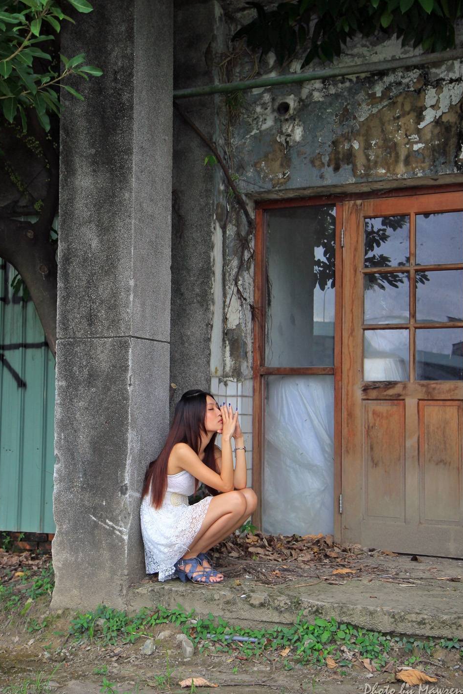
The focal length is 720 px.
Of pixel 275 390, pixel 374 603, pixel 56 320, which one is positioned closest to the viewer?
pixel 374 603

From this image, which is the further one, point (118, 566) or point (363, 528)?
point (363, 528)

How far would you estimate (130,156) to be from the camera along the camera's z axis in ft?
14.9

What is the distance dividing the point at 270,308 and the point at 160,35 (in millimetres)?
2199

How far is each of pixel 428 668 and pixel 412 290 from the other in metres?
2.64

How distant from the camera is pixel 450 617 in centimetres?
374

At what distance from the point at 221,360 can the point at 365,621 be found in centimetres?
228

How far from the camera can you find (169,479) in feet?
14.6

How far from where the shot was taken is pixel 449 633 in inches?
147

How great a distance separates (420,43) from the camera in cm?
510

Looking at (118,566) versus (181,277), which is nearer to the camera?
(118,566)

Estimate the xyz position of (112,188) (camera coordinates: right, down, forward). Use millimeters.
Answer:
(-758, -1010, 4589)

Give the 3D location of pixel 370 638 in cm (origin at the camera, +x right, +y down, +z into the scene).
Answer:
(73, 155, 383)

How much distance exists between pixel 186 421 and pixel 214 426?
0.19m

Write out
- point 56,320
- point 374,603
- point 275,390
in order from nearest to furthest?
1. point 374,603
2. point 56,320
3. point 275,390

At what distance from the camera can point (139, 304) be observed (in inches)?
179

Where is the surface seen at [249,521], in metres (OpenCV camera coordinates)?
(0.14, 1.36, 5.61)

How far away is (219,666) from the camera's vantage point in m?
3.84

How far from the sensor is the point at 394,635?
3841 mm

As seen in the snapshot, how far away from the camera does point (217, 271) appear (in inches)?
215

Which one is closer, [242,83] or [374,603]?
[374,603]

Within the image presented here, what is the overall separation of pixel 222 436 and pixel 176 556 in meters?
0.79

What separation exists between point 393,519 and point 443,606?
1348mm
